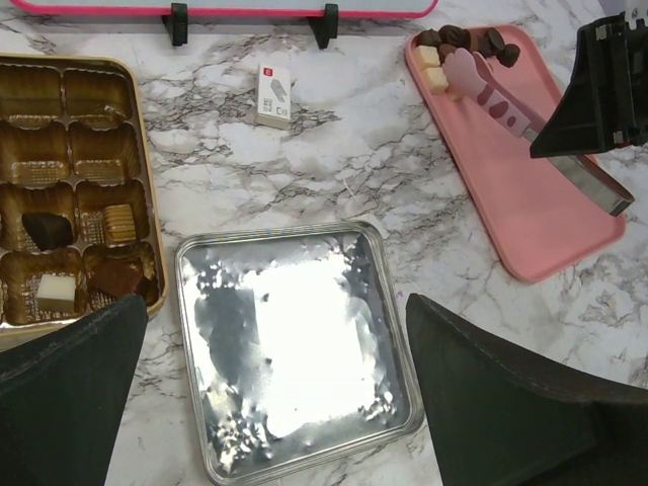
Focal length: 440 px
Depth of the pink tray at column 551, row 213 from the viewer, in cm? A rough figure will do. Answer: about 53 centimetres
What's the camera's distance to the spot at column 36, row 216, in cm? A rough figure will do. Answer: about 27 centimetres
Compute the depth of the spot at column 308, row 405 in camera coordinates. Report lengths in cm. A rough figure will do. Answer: about 34 centimetres
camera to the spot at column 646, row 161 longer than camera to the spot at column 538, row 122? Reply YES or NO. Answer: YES
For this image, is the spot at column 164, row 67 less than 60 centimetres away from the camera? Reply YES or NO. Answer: YES
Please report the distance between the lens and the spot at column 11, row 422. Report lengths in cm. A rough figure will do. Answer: about 7 centimetres
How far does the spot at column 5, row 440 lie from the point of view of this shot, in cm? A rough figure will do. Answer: about 7 centimetres
